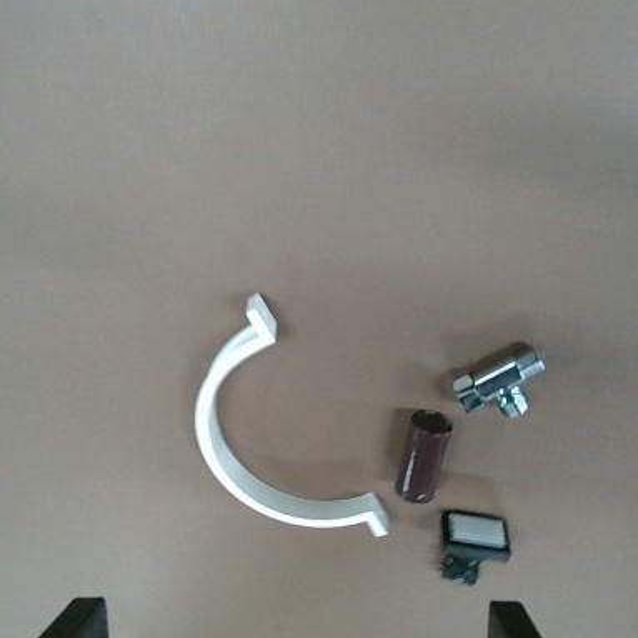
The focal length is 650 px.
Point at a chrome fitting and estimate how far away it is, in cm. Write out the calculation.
Position in the image: (500, 378)
Edge pixels: (463, 406), (544, 365)
Size in the image = √((544 - 463)² + (406 - 365)²) = 91 px
True size ≈ 5.7 cm
Depth = focal length × true size / size in the image = 650 × 5.7 / 91 = 40.7 cm
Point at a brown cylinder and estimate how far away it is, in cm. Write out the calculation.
Position in the image: (425, 453)
Edge pixels: (412, 502), (434, 410)
Size in the image = √((434 - 412)² + (502 - 410)²) = 95 px
True size ≈ 6.8 cm
Depth = focal length × true size / size in the image = 650 × 6.8 / 95 = 46.5 cm
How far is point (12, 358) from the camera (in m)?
0.450
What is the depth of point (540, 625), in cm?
54.8
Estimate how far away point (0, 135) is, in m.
0.378
